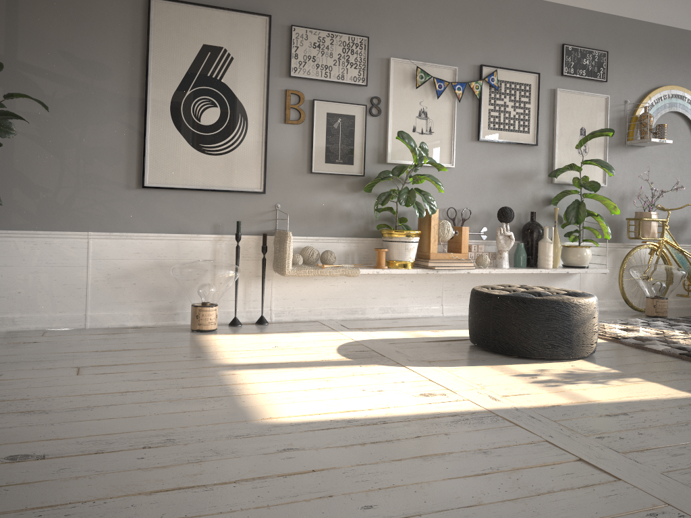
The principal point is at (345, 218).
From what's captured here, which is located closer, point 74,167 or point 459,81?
point 74,167

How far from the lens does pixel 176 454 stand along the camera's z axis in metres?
1.80

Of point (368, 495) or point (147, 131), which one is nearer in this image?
point (368, 495)

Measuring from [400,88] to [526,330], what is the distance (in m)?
2.12

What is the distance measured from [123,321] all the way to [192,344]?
0.73m

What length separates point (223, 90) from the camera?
4012mm

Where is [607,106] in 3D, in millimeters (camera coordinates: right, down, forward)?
(2305, -985, 5248)

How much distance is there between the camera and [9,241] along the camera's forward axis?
357 centimetres

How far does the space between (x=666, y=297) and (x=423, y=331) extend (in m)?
2.30

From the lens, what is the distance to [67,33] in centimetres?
368

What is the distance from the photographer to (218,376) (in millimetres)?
2685

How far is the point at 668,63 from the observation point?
5547 millimetres

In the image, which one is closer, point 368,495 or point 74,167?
point 368,495

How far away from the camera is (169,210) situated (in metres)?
3.92

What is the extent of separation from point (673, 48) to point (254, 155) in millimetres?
4134

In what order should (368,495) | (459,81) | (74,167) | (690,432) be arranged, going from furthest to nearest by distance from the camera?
1. (459,81)
2. (74,167)
3. (690,432)
4. (368,495)

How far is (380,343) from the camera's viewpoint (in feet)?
11.5

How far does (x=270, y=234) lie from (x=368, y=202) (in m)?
0.78

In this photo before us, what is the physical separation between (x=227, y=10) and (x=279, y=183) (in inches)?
47.8

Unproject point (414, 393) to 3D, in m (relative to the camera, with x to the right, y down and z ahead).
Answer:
(0.29, 0.74, 2.52)

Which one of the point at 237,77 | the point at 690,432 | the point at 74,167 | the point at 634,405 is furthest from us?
the point at 237,77

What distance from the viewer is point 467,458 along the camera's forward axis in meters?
1.84

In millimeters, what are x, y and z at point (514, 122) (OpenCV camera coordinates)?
(1384, -785, 4889)
